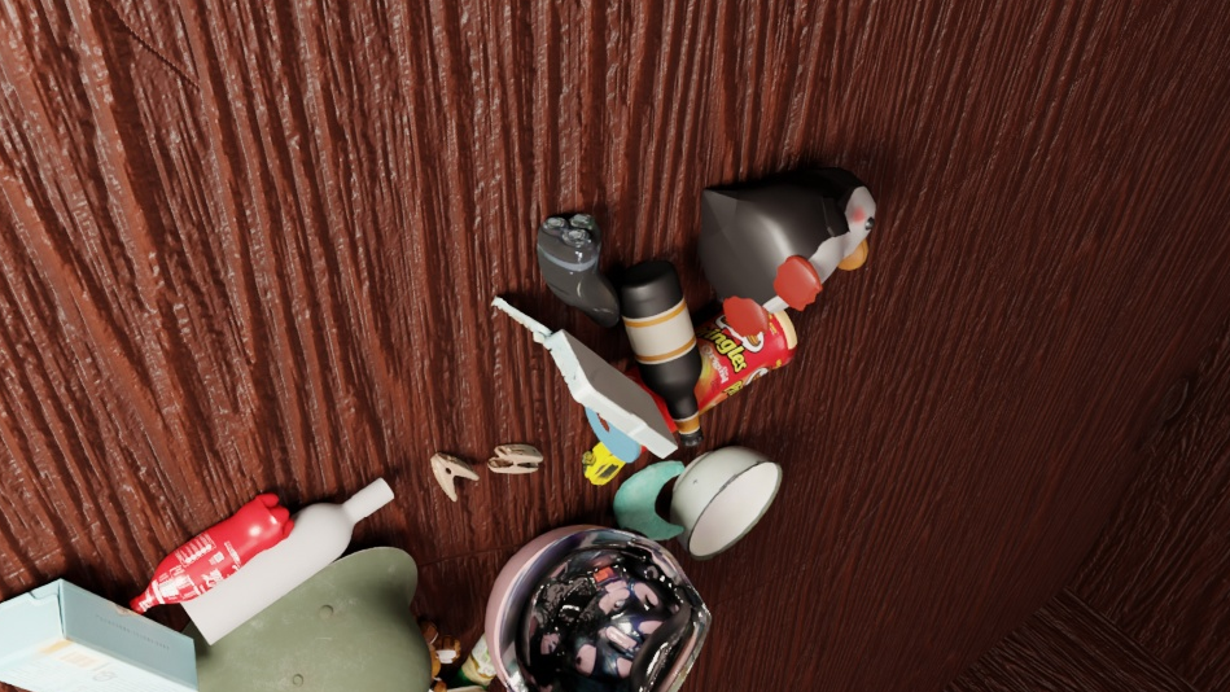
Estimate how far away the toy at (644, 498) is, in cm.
136.9
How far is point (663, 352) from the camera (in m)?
1.085
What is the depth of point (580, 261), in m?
0.996
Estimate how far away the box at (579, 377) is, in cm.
104.4
